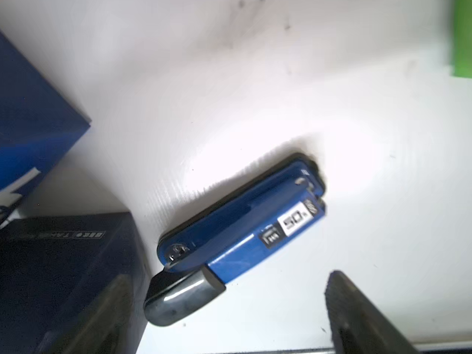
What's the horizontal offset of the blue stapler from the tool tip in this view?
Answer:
Left 0.1 in.
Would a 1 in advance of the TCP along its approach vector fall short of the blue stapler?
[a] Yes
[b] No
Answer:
[a] Yes
